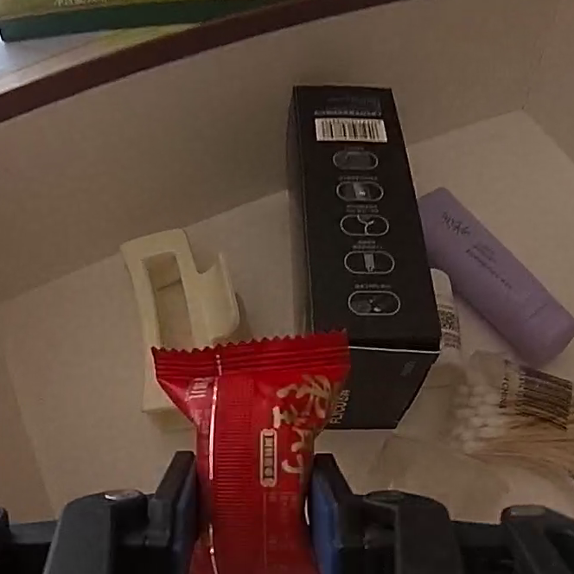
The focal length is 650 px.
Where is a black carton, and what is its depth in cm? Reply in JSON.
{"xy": [361, 273], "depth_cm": 21.9}
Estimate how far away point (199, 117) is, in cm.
27.0
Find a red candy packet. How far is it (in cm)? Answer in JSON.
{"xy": [256, 402], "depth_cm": 12.8}
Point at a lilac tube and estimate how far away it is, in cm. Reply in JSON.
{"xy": [486, 273], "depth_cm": 29.1}
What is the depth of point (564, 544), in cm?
8.3
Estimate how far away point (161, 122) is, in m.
0.263
